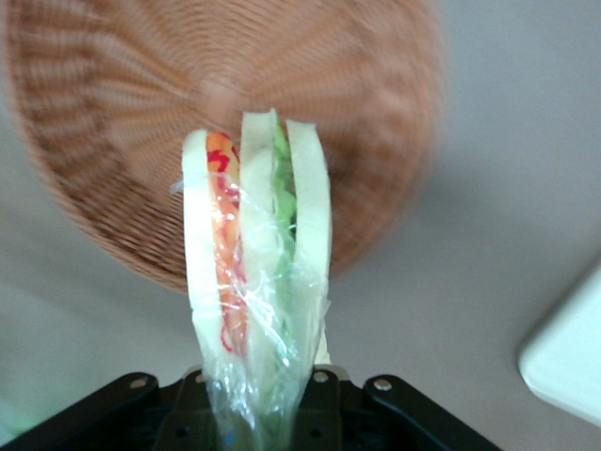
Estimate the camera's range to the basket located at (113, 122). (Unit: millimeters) 299 mm.
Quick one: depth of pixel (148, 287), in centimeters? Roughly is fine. 38 cm.
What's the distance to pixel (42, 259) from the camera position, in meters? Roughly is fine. 0.39 m.
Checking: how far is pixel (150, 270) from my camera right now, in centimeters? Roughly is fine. 29 cm.
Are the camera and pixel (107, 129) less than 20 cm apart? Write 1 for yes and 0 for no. 0
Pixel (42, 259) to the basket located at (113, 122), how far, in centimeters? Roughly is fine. 20 cm.
